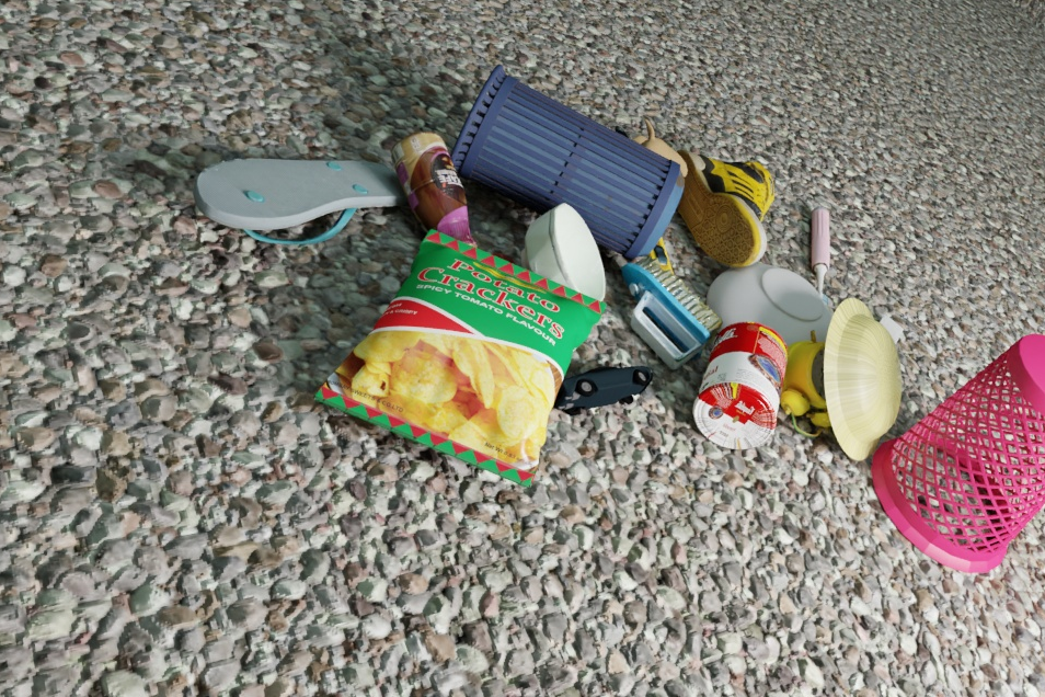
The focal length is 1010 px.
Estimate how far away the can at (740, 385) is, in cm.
108.1
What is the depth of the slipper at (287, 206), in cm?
101.4
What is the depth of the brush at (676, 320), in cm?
114.0
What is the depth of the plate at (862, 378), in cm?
114.1
